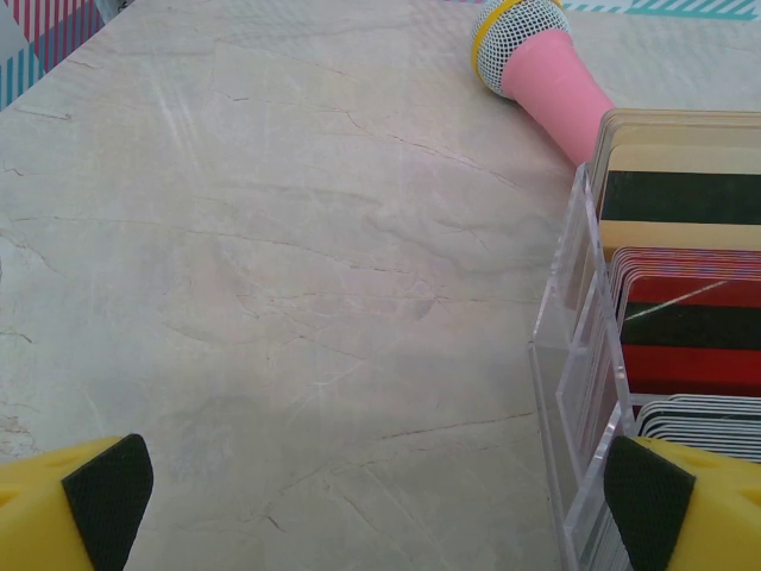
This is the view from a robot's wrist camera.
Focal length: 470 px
What direction, left or right, puts the gripper in line with the cards @ (684, 297)? Answer in JSON.
Answer:
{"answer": "right"}
Report the distance the cards @ (684, 297) lies ahead of the fingertips along the gripper's heading. Give it in m. No need to be exact. Answer in JSON.
Answer:
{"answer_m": 0.03}
Give the up/down error between the gripper's forward axis and the cards @ (684, 297), measured in the wrist camera view. Give it in m. No need to be exact. Answer in JSON. Positive means up.
Answer:
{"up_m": 0.02}
